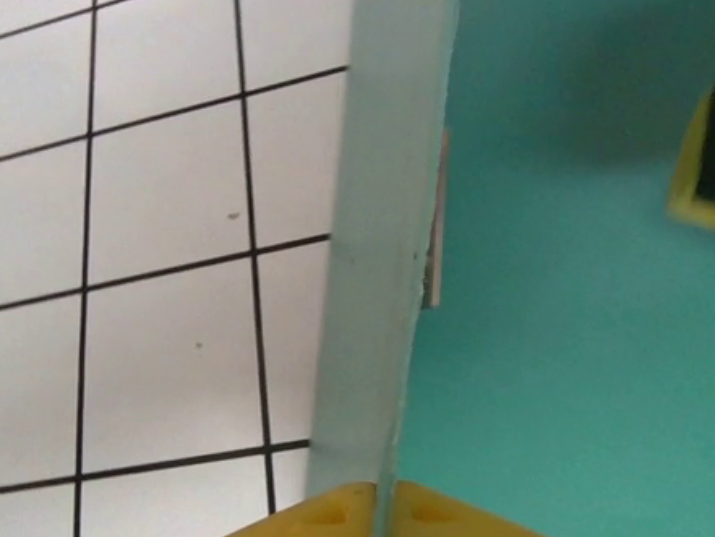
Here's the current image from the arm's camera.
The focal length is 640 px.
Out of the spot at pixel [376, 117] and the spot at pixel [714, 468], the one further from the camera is the spot at pixel [376, 117].
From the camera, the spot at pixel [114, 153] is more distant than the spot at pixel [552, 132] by 3 inches.
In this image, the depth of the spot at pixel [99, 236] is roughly 14 inches.
